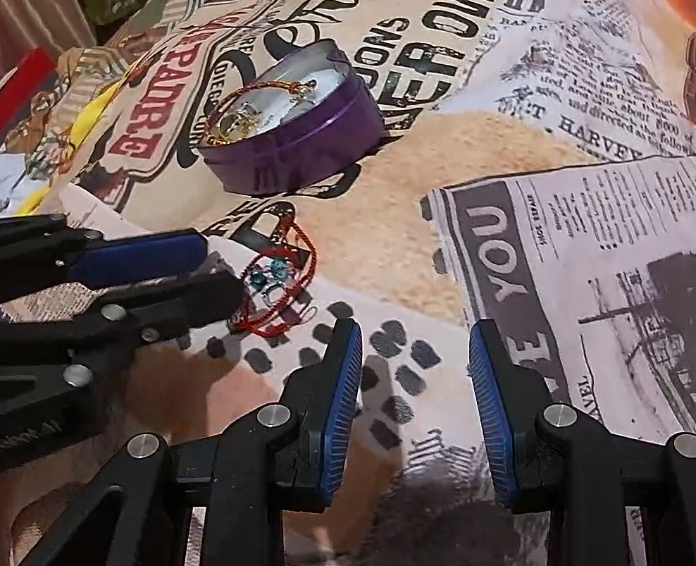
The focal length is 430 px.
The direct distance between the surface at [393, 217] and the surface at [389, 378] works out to 66 mm.
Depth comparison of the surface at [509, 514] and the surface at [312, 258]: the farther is the surface at [312, 258].
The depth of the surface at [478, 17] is 270 mm.
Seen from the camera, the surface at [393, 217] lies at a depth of 173 mm.
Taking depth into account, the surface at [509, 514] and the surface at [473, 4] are 331 mm apart.
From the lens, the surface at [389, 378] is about 142 mm away.
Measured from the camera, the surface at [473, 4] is 275 mm away.
